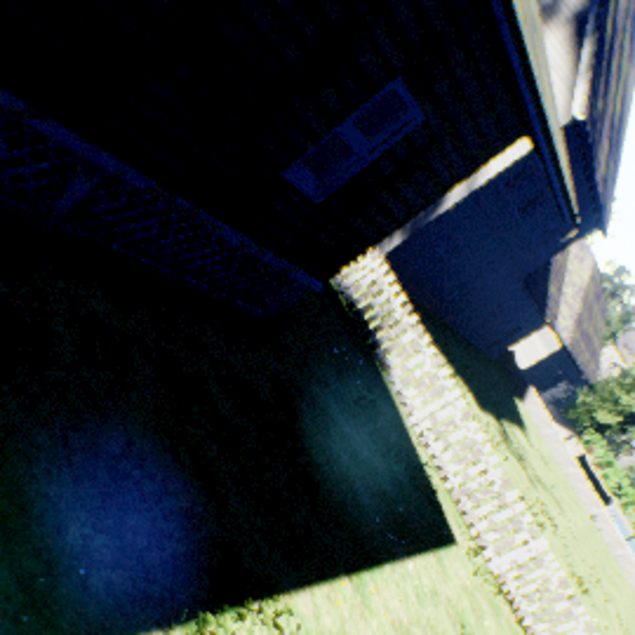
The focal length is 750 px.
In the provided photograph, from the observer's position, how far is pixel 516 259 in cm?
3097

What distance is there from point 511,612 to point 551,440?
95.4 feet

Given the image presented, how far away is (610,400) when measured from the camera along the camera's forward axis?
42.7 m

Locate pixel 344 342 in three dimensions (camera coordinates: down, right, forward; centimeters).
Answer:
(65, 54, 1598)

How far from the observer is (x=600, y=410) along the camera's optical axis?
42.5 m

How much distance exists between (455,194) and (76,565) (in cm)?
2062

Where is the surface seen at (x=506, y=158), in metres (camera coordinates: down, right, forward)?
(-4.24, 5.41, 23.80)

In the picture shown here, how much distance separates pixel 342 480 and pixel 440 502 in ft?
16.2

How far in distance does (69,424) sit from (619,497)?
72386 millimetres

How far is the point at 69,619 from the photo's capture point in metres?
4.71

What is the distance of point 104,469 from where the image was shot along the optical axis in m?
6.15

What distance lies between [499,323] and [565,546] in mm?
13668

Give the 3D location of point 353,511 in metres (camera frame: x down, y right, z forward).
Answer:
(2.84, 0.53, 10.58)

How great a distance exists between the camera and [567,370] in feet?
184

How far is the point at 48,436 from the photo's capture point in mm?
5788

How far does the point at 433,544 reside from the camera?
42.6 feet

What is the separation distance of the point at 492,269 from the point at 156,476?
25375 millimetres

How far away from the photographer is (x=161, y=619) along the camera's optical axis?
551 cm
